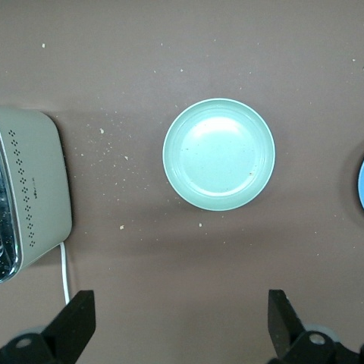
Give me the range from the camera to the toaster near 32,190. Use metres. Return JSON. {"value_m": 0.422}
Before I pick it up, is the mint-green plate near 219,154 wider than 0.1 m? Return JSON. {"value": true}
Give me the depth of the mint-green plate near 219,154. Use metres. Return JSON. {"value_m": 0.537}
